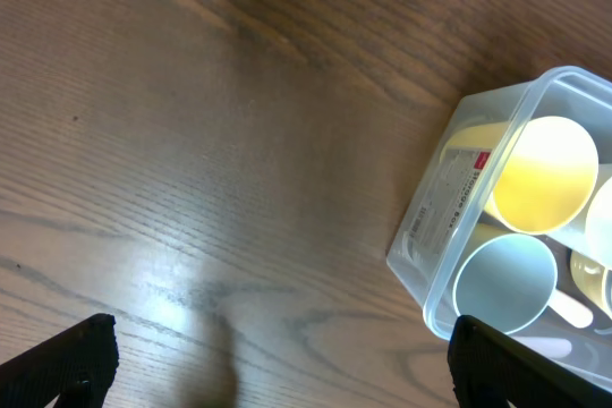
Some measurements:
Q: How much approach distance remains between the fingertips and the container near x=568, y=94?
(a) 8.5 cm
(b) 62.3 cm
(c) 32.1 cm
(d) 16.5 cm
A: (d) 16.5 cm
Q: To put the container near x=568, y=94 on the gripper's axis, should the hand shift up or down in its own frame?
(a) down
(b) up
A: (b) up
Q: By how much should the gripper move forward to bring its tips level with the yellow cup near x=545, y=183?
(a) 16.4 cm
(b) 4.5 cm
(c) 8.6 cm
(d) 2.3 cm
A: (a) 16.4 cm
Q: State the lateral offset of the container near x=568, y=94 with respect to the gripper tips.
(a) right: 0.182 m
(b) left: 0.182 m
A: (a) right: 0.182 m
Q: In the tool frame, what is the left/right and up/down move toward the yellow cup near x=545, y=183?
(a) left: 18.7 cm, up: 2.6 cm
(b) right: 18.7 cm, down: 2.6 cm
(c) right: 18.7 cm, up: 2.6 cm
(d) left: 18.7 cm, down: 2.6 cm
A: (b) right: 18.7 cm, down: 2.6 cm
